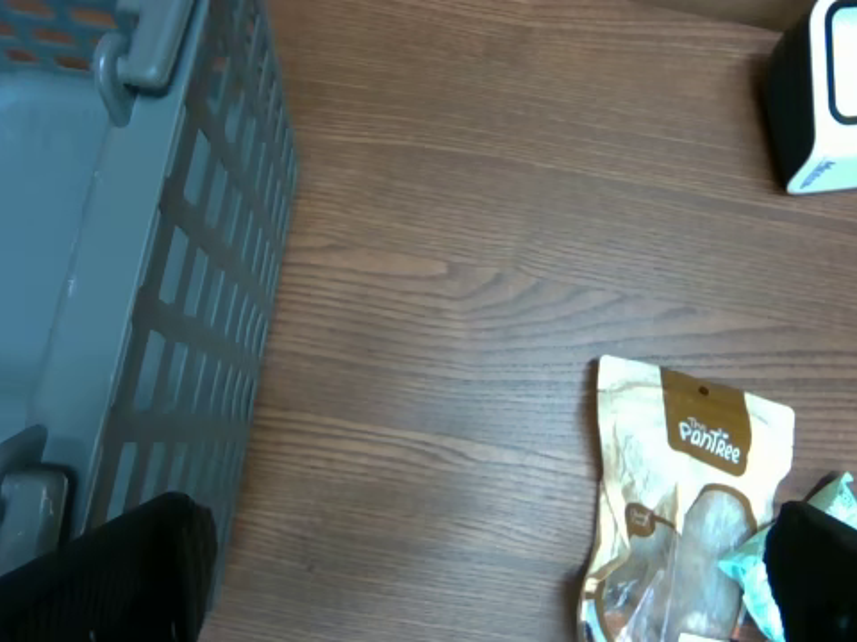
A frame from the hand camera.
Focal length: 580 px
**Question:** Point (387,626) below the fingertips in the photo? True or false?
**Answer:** true

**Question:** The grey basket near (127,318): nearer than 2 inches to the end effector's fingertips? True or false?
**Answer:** false

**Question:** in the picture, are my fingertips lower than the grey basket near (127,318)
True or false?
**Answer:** true

